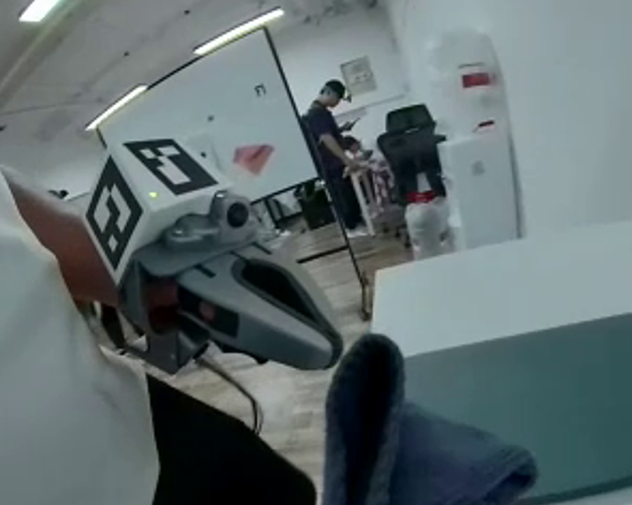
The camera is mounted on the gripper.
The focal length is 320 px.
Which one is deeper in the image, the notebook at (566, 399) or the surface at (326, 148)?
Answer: The surface at (326, 148)
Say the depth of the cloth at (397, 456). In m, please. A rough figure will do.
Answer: 0.08 meters
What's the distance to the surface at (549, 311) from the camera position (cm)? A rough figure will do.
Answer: 27 centimeters
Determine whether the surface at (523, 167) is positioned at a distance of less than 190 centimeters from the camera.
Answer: Yes
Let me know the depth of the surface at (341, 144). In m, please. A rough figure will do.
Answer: 3.18 meters
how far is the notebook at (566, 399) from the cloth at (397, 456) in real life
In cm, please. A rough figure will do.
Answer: 17 centimeters
